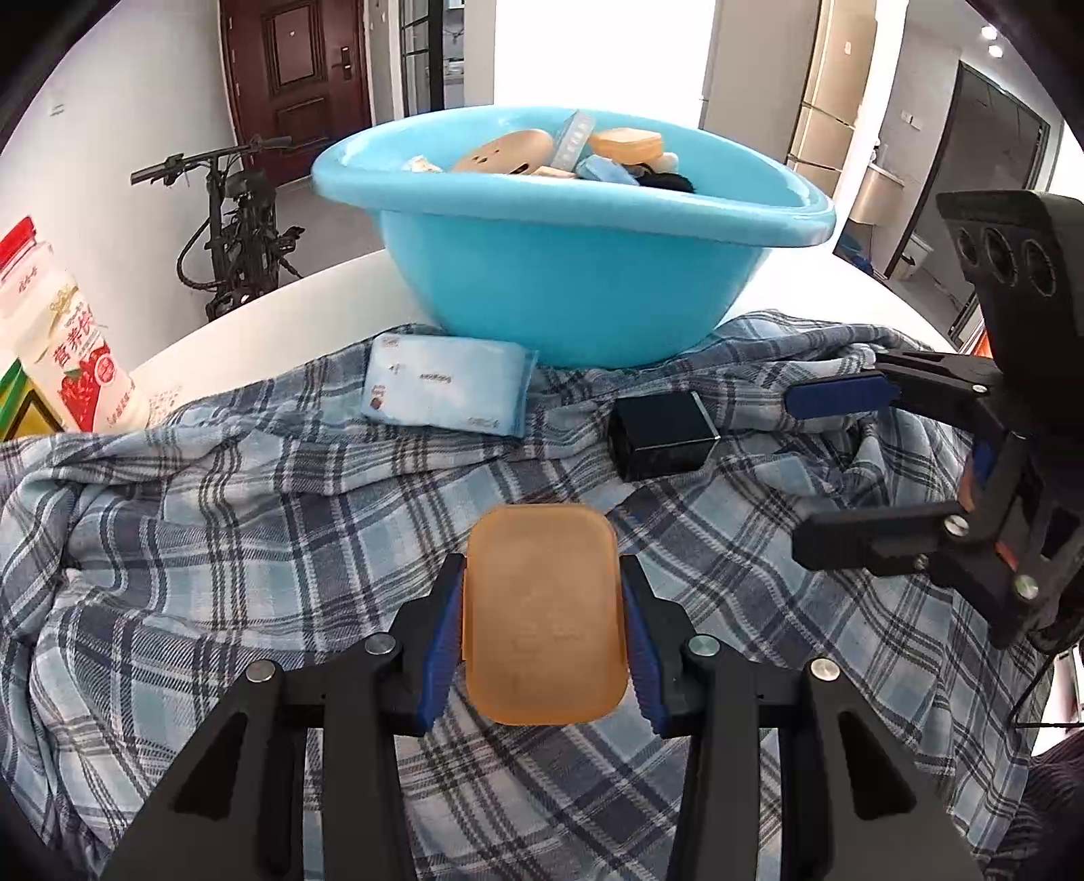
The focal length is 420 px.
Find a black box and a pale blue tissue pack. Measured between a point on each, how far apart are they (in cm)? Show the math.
Black box: at (660, 438), depth ≈ 17.2 cm
Pale blue tissue pack: at (444, 394), depth ≈ 17.9 cm
Gap across the image ≈ 9.6 cm
Depth gap = 17.9 − 17.2 = 0.7 cm
Distance = √(gap across the image² + depth gap²) = √(9.6² + 0.7²) = 9.6 cm
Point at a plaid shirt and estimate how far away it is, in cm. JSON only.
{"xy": [223, 543], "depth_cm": 13.9}
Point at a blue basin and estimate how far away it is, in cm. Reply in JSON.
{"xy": [569, 285], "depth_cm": 15.9}
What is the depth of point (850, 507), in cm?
18.7
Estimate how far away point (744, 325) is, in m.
0.238
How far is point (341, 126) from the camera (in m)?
2.434
